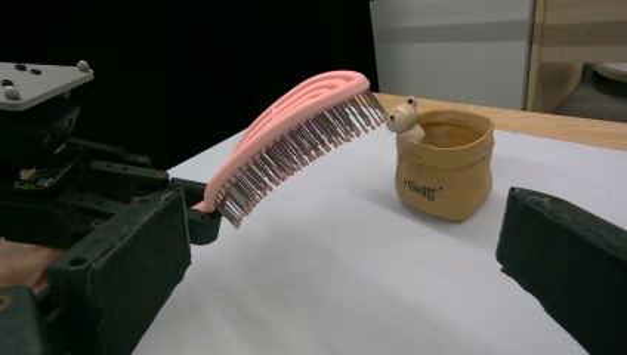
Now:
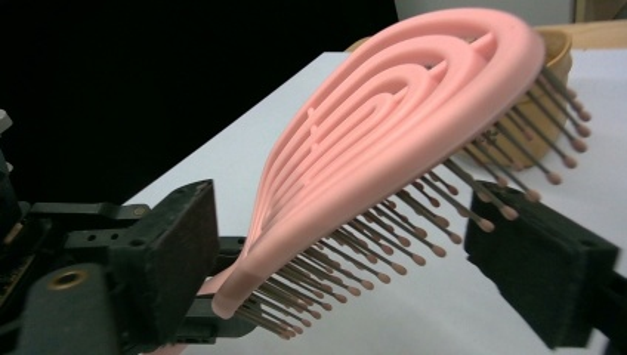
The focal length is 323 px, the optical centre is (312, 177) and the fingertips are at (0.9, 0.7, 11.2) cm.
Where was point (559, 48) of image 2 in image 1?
[486, 129]
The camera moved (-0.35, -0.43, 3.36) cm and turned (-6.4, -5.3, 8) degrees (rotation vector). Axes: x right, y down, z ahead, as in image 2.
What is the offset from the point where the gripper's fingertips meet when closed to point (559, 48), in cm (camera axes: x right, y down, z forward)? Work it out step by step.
In image 1: (486, 129)
Lens distortion: small
Without the rotation = (486, 129) rotated by (6.4, 5.3, -8) degrees = (520, 59)
Disparity in x = 520 − 559 = -39 px
Pixels from centre = 520 − 312 = 208 px
Depth = (focal length × move right − pixels from centre × move ahead) ÷ disparity = (323 × (-0.35) − 208 × 3.36) ÷ (-39) = (-113.05 − 698.88) ÷ (-39) = -811.93 ÷ (-39) = 20.8 cm
Right of the camera ≈ 16.1 cm
Down from the camera ≈ -8.4 cm
From the fingertips = (right, down, depth) − fingertips = (16.1, -8.4, 20.8) − (0.9, 0.7, 11.2) = (15.2, -9.1, 9.6) cm
Would closing now pinch that exact spot? no
